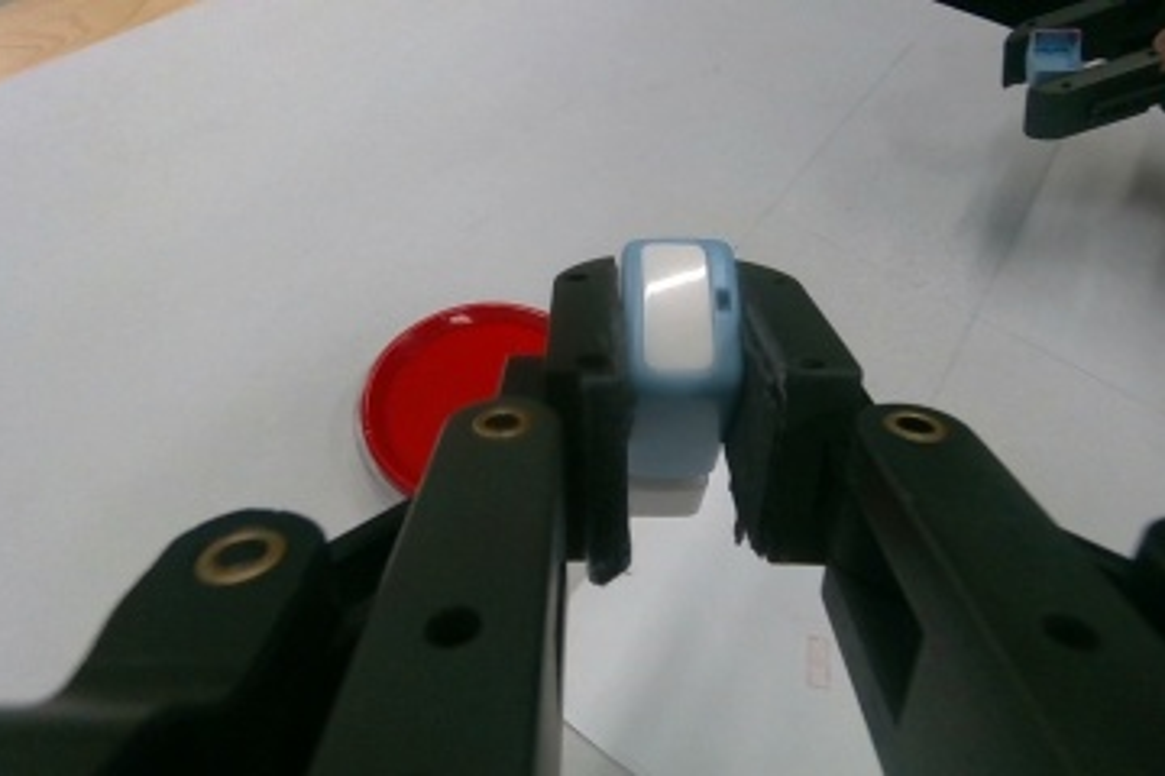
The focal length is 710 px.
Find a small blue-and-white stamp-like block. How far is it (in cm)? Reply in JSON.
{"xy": [681, 289], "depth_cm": 10.1}
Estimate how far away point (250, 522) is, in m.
0.064
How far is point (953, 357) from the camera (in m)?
0.258
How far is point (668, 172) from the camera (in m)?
0.302
